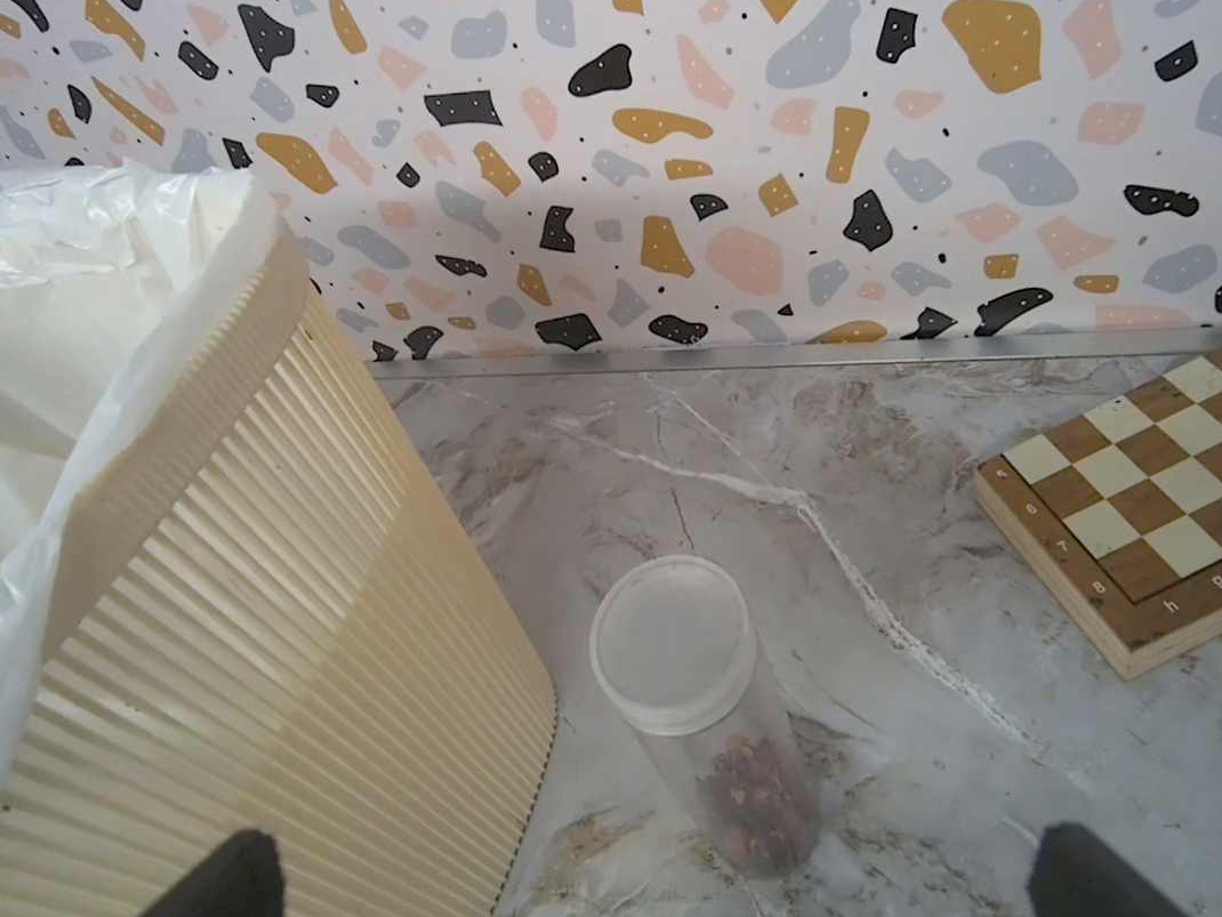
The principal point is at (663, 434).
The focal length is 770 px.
**Give three numbers, x, y, z, in inches: the position of the round white lid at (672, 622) relative to the camera, with axes x right, y down, z forward.**
0.2, 2.4, 10.1

**position of the labelled jar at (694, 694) wrt camera, x right, y down, z forward, units inches?**
0.4, 3.0, 9.4

